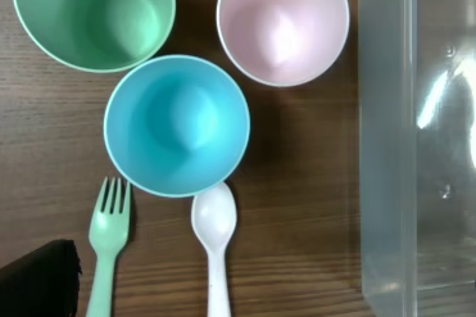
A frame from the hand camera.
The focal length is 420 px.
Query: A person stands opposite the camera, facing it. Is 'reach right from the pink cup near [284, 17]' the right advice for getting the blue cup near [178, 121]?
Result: yes
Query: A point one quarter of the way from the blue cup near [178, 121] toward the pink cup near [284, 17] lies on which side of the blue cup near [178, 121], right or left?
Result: right
